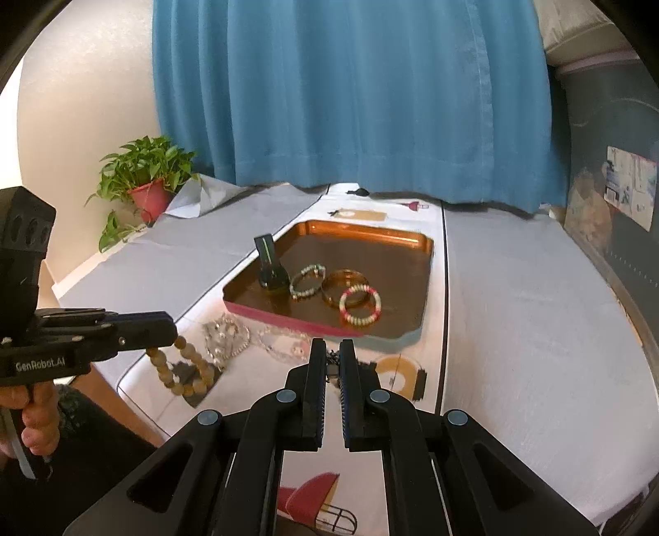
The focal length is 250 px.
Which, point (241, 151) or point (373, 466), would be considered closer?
point (373, 466)

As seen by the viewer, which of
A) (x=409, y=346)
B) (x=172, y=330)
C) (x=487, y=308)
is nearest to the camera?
(x=172, y=330)

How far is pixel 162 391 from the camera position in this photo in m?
0.20

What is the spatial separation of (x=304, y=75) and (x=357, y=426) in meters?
0.72

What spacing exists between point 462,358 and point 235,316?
260mm

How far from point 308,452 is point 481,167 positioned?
59.2 cm

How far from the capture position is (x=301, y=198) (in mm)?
679

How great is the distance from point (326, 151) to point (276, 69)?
0.31 m

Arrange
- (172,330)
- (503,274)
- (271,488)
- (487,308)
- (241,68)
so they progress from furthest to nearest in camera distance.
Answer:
(241,68), (503,274), (487,308), (172,330), (271,488)

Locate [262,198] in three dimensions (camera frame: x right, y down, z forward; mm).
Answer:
(-203, -244, 726)

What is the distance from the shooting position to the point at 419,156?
52.3cm

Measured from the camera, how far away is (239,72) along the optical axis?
1.721ft

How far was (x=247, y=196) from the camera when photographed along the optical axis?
782 millimetres

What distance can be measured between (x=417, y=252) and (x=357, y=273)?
12.7 cm

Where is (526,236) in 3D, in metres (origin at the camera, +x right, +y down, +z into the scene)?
(0.417, -0.089, 0.415)

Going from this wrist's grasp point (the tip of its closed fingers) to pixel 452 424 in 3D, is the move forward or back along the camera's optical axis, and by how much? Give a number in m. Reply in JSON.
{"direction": "back", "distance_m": 0.068}

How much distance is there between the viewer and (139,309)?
32.4 cm

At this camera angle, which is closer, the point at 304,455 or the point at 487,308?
the point at 304,455

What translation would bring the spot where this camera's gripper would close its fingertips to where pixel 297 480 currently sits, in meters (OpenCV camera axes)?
(-0.025, 0.109, 0.011)

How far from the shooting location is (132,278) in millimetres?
411

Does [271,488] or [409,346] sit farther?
[409,346]

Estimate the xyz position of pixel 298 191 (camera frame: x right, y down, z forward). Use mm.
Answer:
(-94, -266, 737)

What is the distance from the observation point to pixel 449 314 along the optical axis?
0.27 metres

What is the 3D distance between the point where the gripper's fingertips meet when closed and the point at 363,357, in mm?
118

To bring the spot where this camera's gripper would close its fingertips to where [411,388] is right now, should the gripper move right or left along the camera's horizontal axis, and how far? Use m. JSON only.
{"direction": "right", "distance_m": 0.070}

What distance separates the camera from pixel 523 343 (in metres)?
0.21

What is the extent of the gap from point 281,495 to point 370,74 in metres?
0.70
